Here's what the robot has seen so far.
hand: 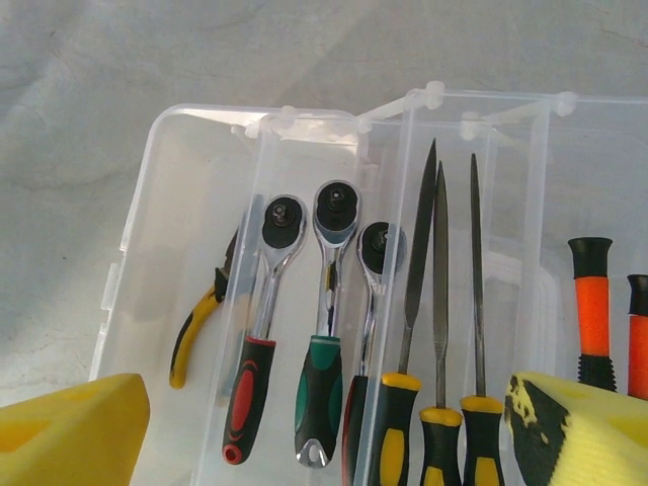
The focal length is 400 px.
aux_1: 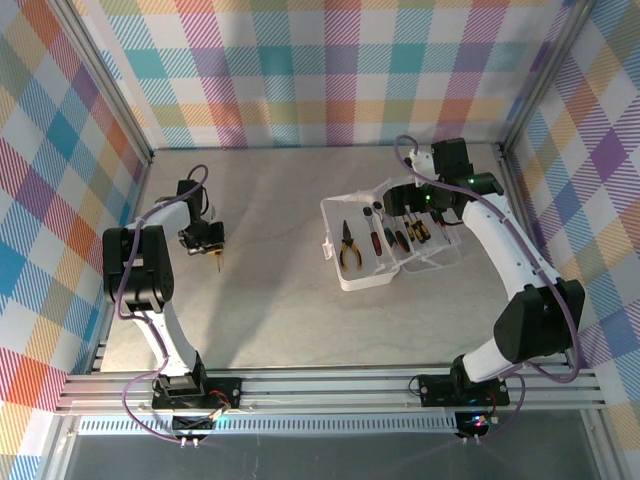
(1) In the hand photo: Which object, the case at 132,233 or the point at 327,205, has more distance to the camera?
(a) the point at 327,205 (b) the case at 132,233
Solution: (b) the case at 132,233
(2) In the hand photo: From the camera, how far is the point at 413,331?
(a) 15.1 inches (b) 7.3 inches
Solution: (b) 7.3 inches
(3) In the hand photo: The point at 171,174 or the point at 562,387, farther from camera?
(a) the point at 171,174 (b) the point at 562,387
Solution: (a) the point at 171,174
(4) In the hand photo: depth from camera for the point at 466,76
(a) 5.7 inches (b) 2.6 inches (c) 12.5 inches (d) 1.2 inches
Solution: (c) 12.5 inches
